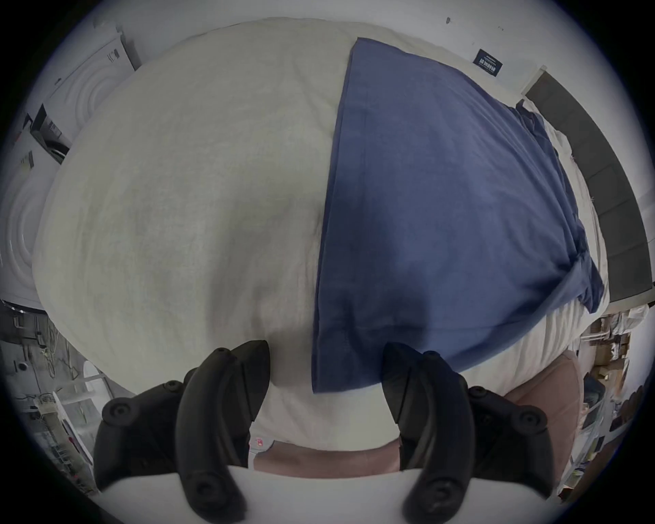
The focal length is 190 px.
<question>Give me the depth of the spot at (258, 265). Tell me briefly.</question>
<answer>Approximately 10.6 centimetres.</answer>
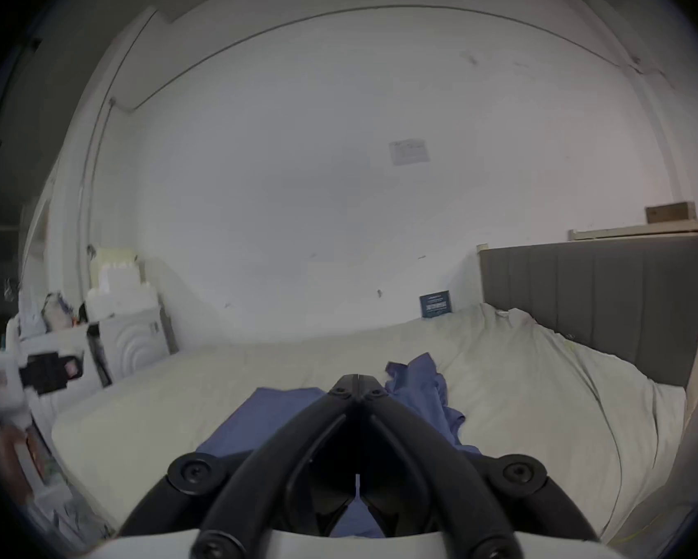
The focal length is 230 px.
<question>Give me the depth of the spot at (338, 318). Tell me briefly.</question>
<answer>Approximately 133.1 centimetres.</answer>
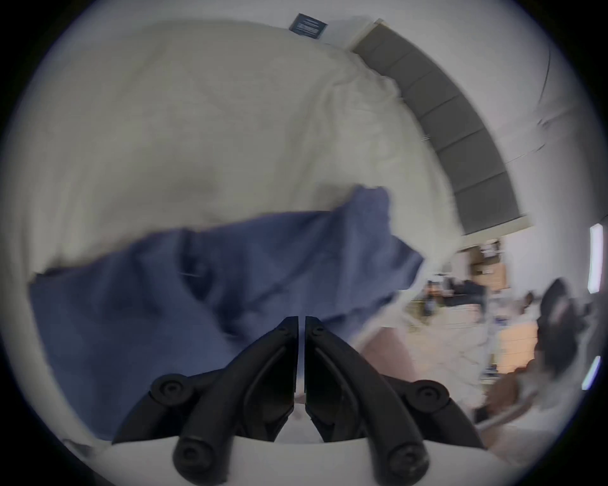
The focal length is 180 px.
<question>Give me the depth of the spot at (313, 200). Tell me briefly.</question>
<answer>Approximately 21.1 centimetres.</answer>
